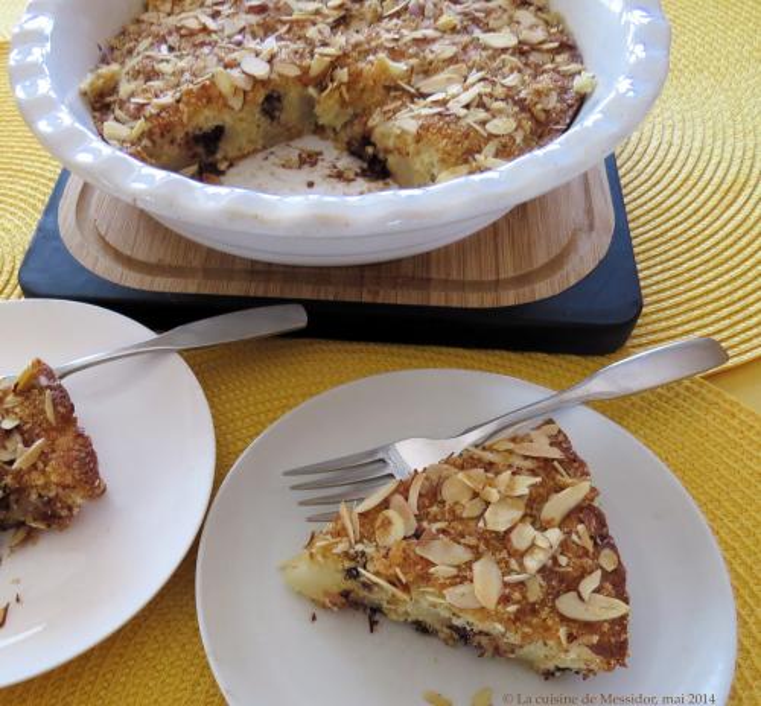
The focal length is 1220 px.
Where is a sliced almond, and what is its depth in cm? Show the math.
Position in the image: (591, 607)
Edges: (556, 604), (627, 610)
Apparent size = √((627 - 556)² + (610 - 604)²) = 71 px
Real size ≈ 2.3 cm
Distance from the camera = focal length × real size / apparent size = 1220 × 2.3 / 71 = 39.5 cm
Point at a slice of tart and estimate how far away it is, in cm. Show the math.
Position in the image: (484, 556)
Edges: (311, 537), (624, 574)
Apparent size = √((624 - 311)² + (574 - 537)²) = 315 px
Real size ≈ 10.4 cm
Distance from the camera = focal length × real size / apparent size = 1220 × 10.4 / 315 = 40.3 cm
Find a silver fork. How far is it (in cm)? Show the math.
Position in the image: (442, 448)
Edges: (299, 502), (719, 344)
Apparent size = √((719 - 299)² + (502 - 344)²) = 449 px
Real size ≈ 16.7 cm
Distance from the camera = focal length × real size / apparent size = 1220 × 16.7 / 449 = 45.4 cm
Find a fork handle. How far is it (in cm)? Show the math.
Position in the image: (618, 381)
Edges: (463, 432), (719, 344)
Apparent size = √((719 - 463)² + (432 - 344)²) = 271 px
Real size ≈ 10.3 cm
Distance from the camera = focal length × real size / apparent size = 1220 × 10.3 / 271 = 46.4 cm
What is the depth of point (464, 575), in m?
0.397
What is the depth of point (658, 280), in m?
0.523
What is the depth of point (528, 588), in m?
0.394
